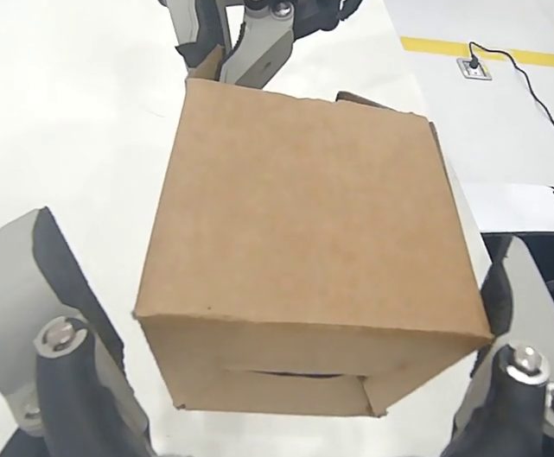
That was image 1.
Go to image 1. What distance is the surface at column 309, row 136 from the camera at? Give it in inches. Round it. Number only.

4

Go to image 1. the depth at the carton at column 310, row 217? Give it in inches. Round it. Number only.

4

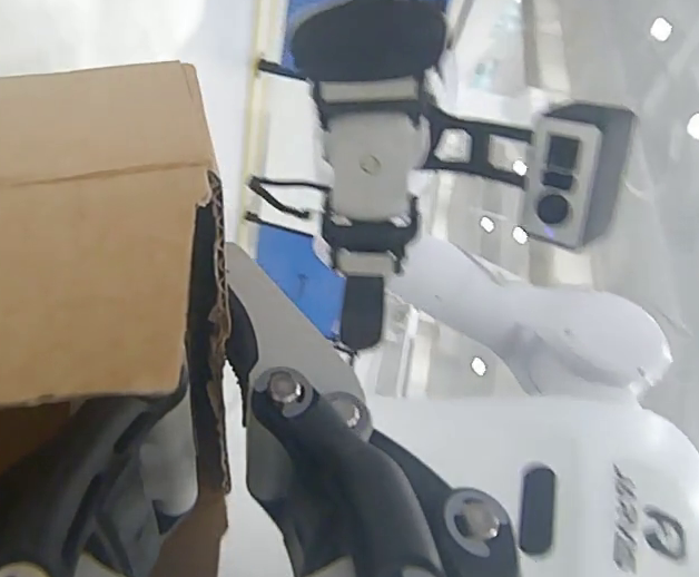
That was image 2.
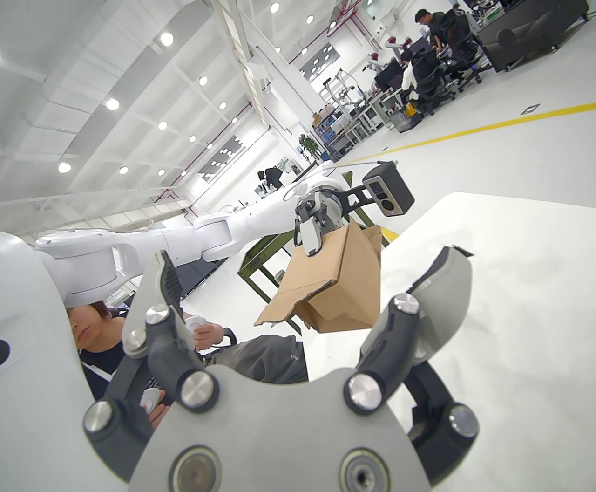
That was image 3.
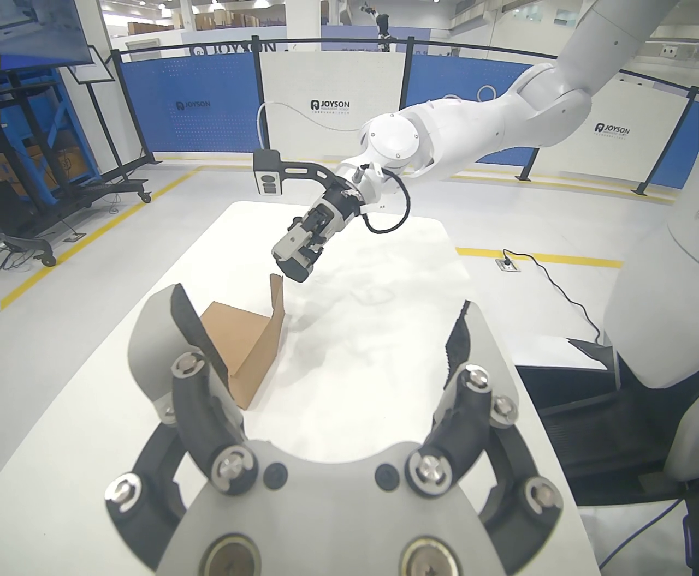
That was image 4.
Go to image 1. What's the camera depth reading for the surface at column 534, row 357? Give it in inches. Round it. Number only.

3

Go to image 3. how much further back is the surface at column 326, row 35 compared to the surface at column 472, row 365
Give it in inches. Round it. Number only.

214

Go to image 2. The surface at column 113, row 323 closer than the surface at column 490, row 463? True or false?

true

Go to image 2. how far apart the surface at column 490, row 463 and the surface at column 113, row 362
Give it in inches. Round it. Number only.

18

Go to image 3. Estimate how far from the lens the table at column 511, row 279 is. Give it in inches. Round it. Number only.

13

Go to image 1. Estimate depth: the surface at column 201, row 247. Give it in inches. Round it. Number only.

4

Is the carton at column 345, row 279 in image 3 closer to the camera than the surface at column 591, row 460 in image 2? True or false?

true

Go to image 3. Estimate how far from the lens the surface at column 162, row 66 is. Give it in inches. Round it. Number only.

150

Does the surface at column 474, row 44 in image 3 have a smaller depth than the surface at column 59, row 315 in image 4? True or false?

false

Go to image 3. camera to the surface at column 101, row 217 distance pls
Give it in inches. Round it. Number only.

208

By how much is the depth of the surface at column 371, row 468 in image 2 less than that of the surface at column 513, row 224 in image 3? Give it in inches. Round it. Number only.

12

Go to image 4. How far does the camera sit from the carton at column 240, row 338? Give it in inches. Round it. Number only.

11

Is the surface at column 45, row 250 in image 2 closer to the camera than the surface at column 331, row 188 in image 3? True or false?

true

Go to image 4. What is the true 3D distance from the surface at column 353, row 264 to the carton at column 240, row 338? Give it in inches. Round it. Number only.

12

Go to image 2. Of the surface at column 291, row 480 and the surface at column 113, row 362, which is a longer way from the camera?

surface at column 291, row 480

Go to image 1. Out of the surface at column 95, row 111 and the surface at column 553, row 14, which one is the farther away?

surface at column 553, row 14

